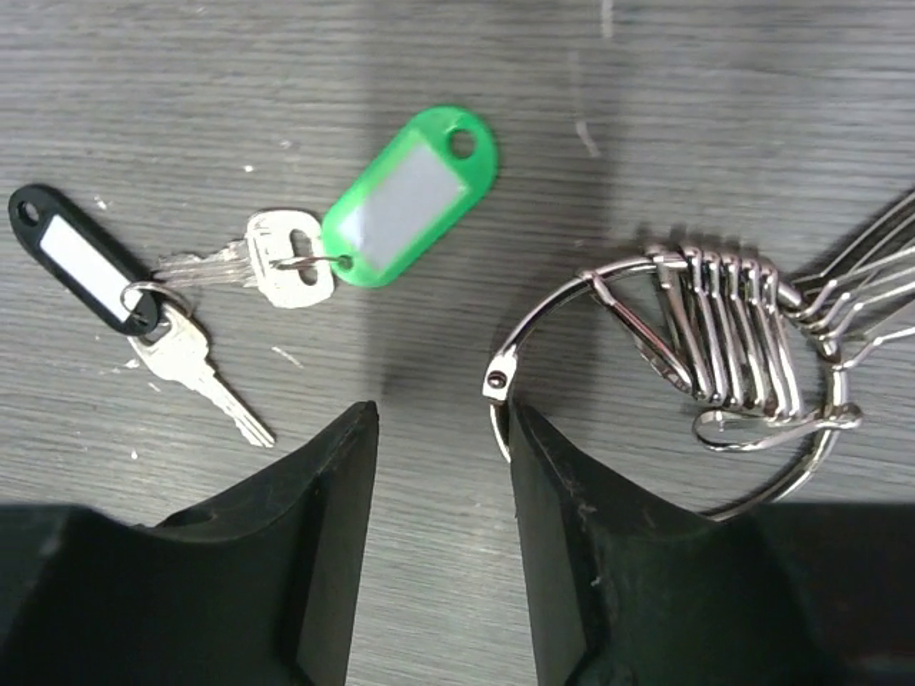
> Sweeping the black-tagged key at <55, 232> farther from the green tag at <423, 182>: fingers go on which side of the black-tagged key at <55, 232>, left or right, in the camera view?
Right.
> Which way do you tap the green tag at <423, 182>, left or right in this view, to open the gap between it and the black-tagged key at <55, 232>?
Right.
